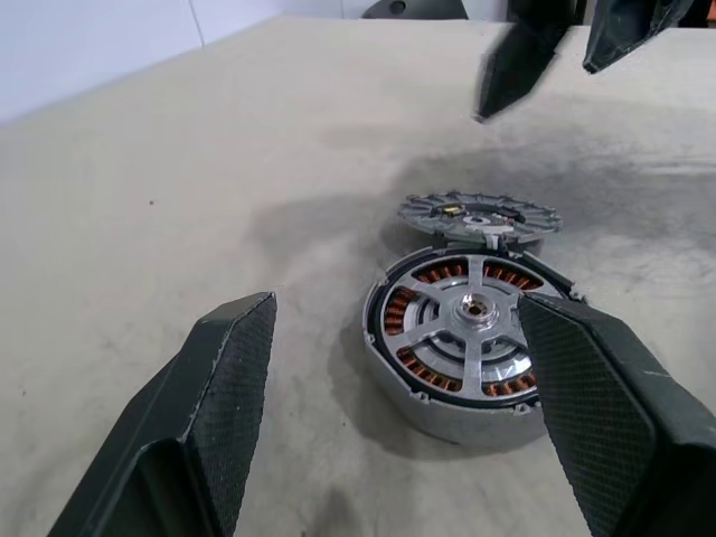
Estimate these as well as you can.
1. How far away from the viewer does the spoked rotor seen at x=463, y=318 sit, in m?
Roughly 0.174 meters.
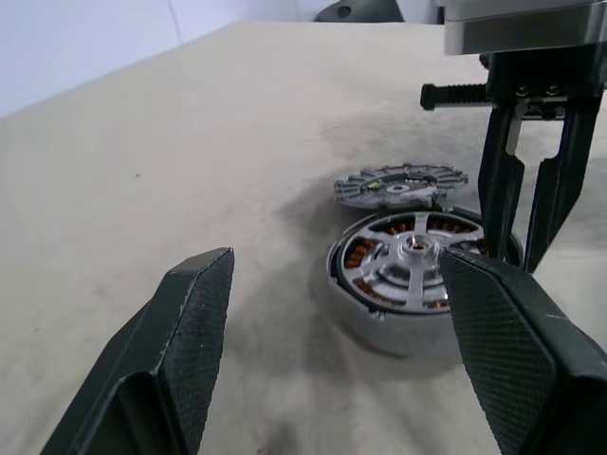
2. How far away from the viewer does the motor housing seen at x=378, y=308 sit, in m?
Roughly 0.171 meters.
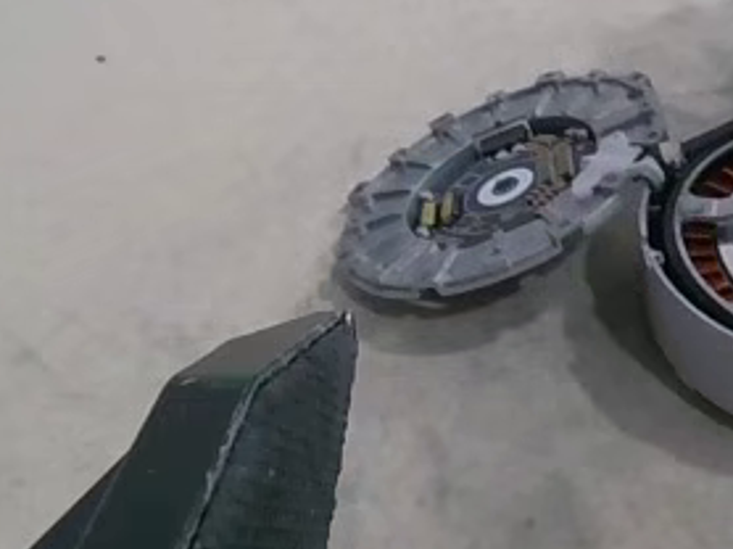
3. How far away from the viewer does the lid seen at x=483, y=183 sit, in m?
Roughly 0.267 meters.
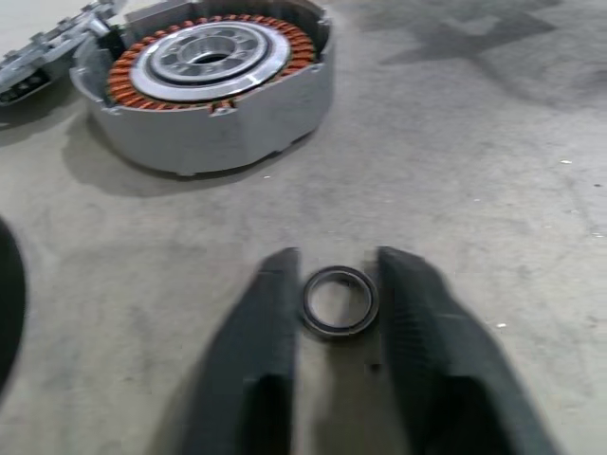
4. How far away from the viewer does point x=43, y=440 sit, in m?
Roughly 0.079 meters.
